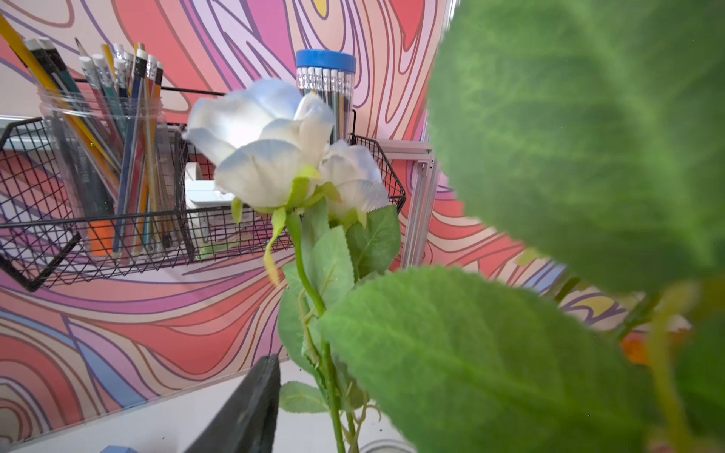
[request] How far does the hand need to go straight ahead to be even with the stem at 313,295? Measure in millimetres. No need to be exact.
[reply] 56 millimetres.
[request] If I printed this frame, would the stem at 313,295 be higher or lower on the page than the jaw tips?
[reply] Higher.
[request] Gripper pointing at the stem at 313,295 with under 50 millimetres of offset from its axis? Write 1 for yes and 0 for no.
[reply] 1
